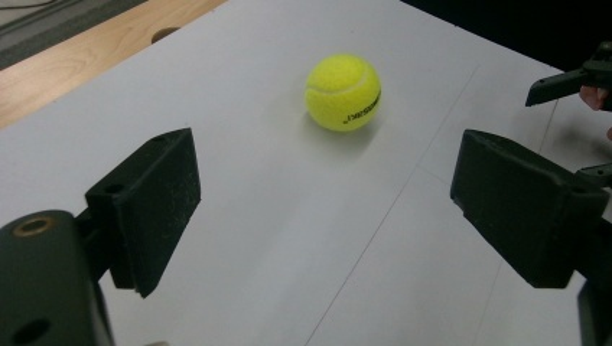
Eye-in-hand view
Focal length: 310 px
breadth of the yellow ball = 2.4 in
